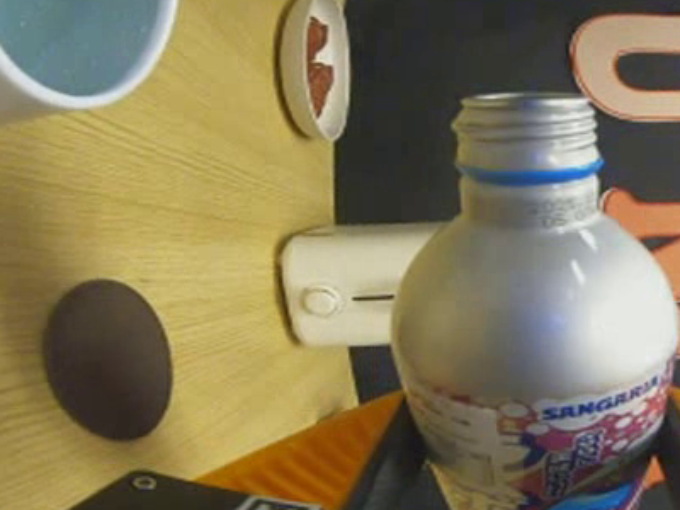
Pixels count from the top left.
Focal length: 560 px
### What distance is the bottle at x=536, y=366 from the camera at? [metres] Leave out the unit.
0.097

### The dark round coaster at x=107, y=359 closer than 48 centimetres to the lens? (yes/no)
yes

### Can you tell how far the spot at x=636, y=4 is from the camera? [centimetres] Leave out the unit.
72.3

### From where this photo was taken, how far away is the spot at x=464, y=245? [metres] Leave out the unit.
0.109

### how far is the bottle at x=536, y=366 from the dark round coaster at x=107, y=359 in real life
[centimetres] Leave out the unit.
22.0

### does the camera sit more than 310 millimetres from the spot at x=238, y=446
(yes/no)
yes

